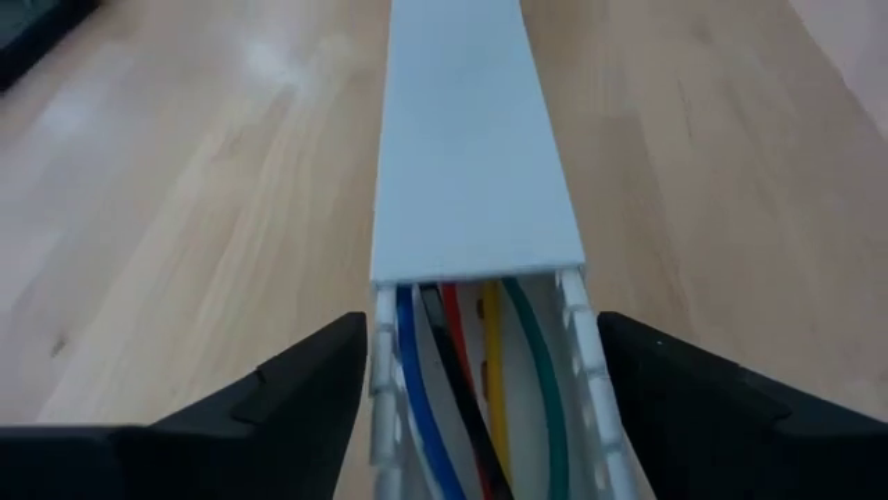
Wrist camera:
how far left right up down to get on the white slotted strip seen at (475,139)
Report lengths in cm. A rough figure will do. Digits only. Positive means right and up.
(0, 4)
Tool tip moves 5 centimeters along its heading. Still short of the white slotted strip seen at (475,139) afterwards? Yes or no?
No.
